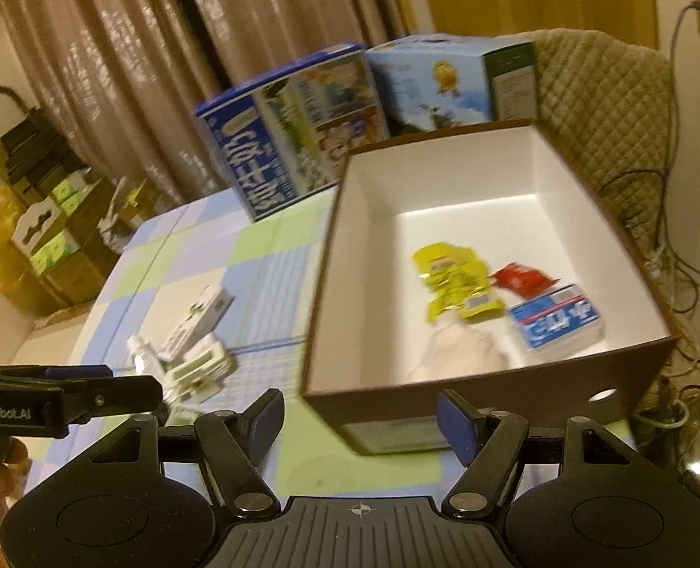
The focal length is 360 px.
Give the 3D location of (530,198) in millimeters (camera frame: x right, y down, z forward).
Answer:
(248, -122, 457)

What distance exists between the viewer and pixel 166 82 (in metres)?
1.351

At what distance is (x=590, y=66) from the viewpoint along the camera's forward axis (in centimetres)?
48.6

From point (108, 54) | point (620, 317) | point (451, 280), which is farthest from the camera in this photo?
point (108, 54)

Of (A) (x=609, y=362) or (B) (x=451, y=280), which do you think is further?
(B) (x=451, y=280)

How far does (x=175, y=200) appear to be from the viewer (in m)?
1.754

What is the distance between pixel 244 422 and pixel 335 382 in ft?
0.574

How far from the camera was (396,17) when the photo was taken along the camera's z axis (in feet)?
3.659

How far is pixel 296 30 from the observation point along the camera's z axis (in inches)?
47.71

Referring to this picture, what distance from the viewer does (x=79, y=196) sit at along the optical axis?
124.5 centimetres

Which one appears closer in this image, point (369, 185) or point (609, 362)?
point (609, 362)

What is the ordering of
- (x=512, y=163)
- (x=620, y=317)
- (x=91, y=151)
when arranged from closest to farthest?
(x=620, y=317)
(x=512, y=163)
(x=91, y=151)

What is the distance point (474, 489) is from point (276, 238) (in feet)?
1.779

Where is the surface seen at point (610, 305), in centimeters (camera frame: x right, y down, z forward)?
(22.8, 1.5, 26.2)

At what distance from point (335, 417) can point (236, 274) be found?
14.23 inches

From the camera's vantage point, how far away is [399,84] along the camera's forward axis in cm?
53.6

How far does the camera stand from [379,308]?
403 mm

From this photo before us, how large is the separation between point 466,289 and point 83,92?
2.020 meters

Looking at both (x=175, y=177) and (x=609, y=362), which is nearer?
(x=609, y=362)

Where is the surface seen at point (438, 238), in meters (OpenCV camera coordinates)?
(0.112, -0.059, 0.456)

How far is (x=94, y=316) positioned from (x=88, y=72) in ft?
4.923

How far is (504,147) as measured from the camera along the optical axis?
0.421 m

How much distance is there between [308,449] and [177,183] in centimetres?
182.1
